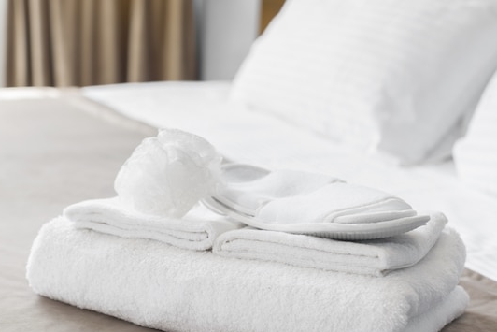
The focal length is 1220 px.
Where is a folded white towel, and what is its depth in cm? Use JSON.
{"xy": [255, 299], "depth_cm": 104.0}
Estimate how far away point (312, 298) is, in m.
1.02
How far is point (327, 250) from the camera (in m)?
1.04
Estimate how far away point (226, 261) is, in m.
1.08
